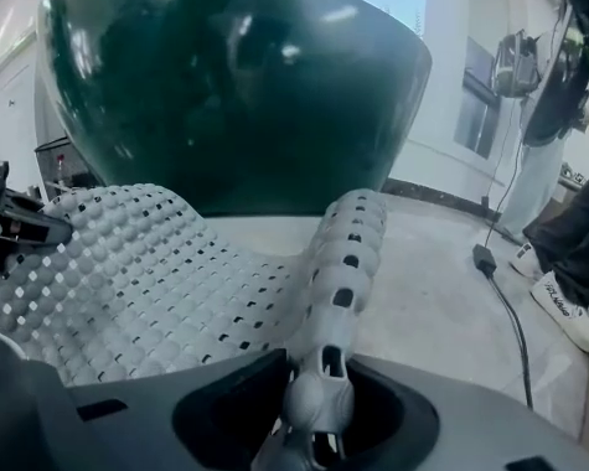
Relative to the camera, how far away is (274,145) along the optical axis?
382 millimetres

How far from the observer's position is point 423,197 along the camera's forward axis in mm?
1035

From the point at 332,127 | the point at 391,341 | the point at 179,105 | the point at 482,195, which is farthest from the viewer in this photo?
the point at 482,195

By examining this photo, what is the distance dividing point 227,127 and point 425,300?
0.477 meters

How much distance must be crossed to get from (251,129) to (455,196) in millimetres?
1382

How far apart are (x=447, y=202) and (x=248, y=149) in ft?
4.344

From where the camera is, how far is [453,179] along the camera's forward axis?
3.235 ft

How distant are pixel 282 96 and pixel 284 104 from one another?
0.017 m

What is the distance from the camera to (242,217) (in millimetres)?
472

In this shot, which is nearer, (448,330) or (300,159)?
(448,330)

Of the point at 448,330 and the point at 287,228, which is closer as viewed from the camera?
the point at 448,330

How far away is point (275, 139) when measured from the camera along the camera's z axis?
376 millimetres

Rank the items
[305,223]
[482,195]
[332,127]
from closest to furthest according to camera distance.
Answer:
[332,127]
[305,223]
[482,195]

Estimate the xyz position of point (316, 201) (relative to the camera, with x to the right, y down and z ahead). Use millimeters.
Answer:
(57, -90, 486)

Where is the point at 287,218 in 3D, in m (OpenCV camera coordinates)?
(-0.020, -0.044, 0.489)

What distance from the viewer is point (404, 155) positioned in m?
0.931

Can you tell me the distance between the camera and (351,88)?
13.16 inches

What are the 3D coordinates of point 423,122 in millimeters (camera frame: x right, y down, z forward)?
(737, -697, 885)

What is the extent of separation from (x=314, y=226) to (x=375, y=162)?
0.775 feet

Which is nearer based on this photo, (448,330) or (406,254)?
(448,330)

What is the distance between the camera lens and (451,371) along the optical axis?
13.7 cm

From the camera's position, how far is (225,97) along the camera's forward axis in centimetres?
30.8

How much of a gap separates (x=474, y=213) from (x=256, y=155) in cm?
163.5
